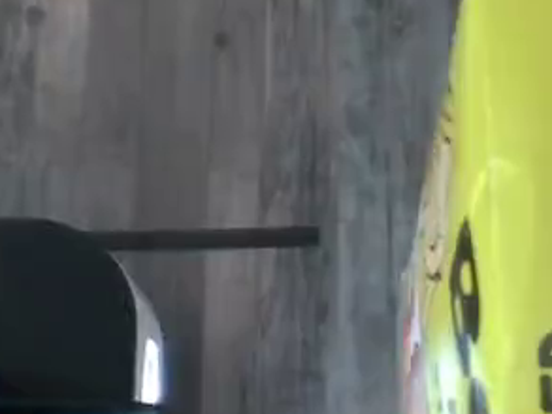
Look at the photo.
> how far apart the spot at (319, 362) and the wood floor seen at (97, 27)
Roughly 0.38 metres
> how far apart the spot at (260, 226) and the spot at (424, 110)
Roughly 0.19 metres
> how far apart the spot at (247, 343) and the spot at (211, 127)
Roughly 0.21 metres
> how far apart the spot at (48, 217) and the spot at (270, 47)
Roughly 0.26 metres
